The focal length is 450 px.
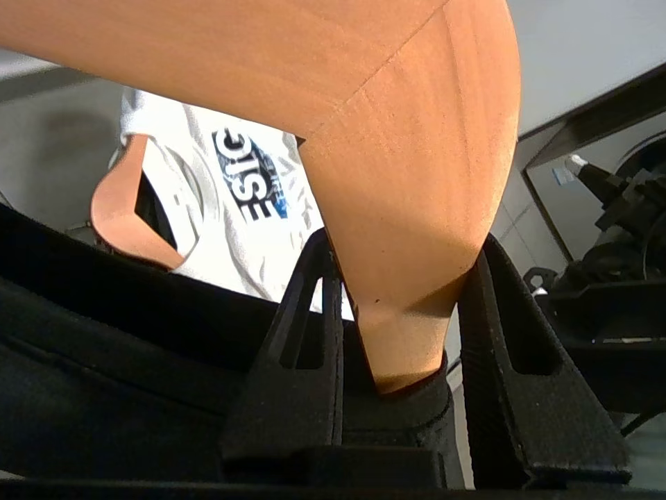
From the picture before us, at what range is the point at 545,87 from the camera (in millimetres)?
1340

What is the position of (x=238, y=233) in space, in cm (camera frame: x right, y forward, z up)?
(-12.3, 60.3, 2.2)

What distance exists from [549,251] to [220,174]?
1.303m

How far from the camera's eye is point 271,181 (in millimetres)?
649

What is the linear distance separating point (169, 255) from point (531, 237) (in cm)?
129.2

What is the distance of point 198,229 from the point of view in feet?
1.931

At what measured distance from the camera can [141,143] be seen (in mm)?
541

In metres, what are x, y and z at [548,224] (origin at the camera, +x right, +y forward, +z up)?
(0.770, 1.572, 0.091)

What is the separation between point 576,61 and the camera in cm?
124.9

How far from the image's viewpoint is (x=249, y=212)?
0.619 meters

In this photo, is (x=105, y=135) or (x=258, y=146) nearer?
(x=258, y=146)

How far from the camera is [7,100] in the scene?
763 mm

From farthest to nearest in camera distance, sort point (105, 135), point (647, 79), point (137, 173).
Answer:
point (647, 79)
point (105, 135)
point (137, 173)

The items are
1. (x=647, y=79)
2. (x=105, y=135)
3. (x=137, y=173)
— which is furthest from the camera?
(x=647, y=79)

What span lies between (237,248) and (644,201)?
49.7 centimetres

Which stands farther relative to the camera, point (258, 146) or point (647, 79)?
point (647, 79)

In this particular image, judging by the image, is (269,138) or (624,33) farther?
(624,33)

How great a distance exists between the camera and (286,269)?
621 millimetres

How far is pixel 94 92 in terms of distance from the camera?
2.884ft

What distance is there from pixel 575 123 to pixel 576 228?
1.150 ft

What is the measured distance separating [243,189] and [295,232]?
90 mm

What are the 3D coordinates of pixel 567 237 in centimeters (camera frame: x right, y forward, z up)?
(81.9, 152.8, 4.3)

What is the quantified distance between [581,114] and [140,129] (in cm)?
130.1
